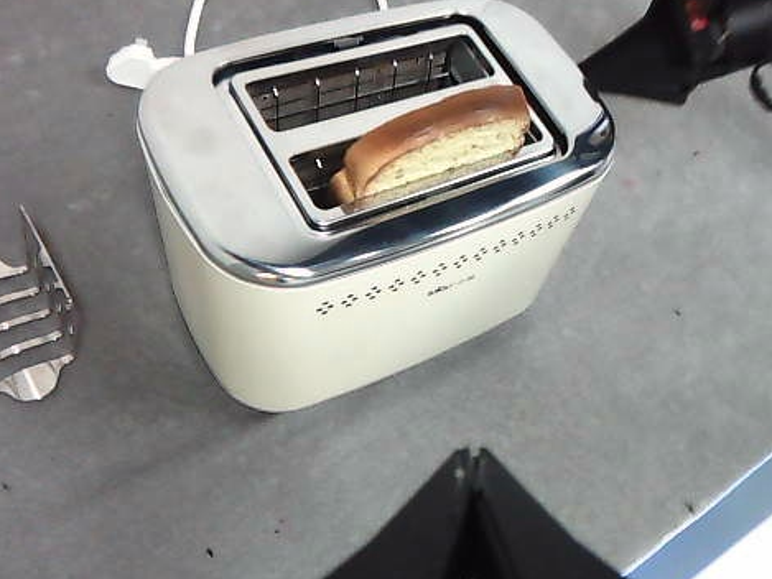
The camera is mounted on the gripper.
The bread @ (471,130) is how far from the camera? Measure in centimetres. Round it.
It's 36 cm away.
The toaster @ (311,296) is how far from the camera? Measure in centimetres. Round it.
It's 36 cm away.
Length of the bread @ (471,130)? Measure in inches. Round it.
Roughly 4 in.
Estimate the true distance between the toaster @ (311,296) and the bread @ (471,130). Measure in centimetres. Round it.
Straight line: 11 cm.
